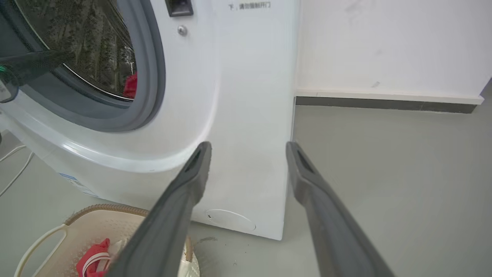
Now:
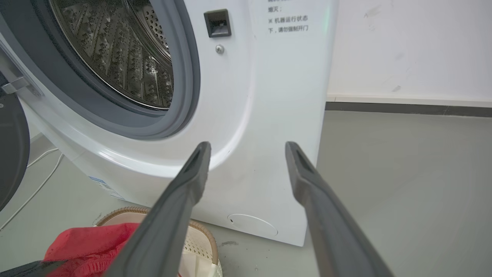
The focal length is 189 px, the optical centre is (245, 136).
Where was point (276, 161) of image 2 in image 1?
[248, 153]
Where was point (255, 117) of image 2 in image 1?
[222, 106]
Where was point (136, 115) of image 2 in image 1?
[104, 107]
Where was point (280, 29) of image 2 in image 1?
[241, 6]
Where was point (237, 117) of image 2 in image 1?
[206, 106]
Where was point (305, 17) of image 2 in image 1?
out of view
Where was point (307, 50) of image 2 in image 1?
[271, 31]
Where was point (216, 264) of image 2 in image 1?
[189, 261]
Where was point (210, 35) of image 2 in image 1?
[171, 14]
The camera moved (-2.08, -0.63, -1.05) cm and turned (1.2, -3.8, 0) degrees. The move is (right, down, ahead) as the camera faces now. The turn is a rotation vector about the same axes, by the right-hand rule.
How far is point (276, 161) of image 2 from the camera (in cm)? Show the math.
Match in image 1: (248, 153)
Lens distortion: small
With the camera's turn undone = (248, 153) rotated by (-1.2, 3.8, 0) degrees = (261, 157)
Disparity in x = 261 − 276 = -15 px
Pixels from centre = 261 − 245 = 16 px
Depth = (focal length × move right − pixels from centre × move ahead) / disparity = (189 × (-2.08) − 16 × (-1.05)) / (-15) = (-393.12 − (-16.8)) / (-15) = -376.32 / (-15) = 25.1 cm
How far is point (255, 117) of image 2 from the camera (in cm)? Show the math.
Match in image 1: (222, 106)
Lens distortion: small
With the camera's turn undone = (222, 106) rotated by (-1.2, 3.8, 0) degrees = (235, 110)
Disparity in x = 235 − 255 = -20 px
Pixels from centre = 235 − 245 = -10 px
Depth = (focal length × move right − pixels from centre × move ahead) / disparity = (189 × (-2.08) − (-10) × (-1.05)) / (-20) = (-393.12 − 10.5) / (-20) = -403.62 / (-20) = 20.2 cm
